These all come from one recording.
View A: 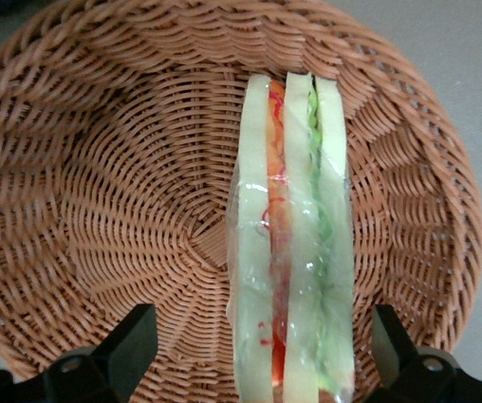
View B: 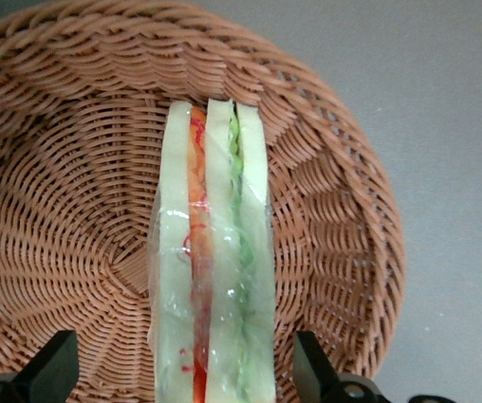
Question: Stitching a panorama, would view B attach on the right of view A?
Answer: Yes.

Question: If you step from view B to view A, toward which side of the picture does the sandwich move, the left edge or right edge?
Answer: Right edge.

